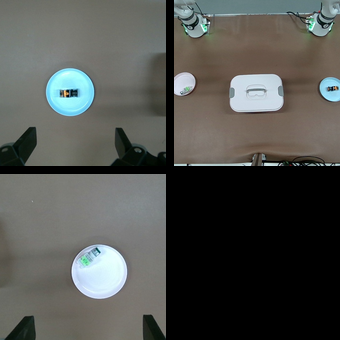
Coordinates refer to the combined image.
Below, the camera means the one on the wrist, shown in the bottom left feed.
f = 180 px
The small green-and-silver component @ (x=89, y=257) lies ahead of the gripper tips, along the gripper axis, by 43.2 centimeters.
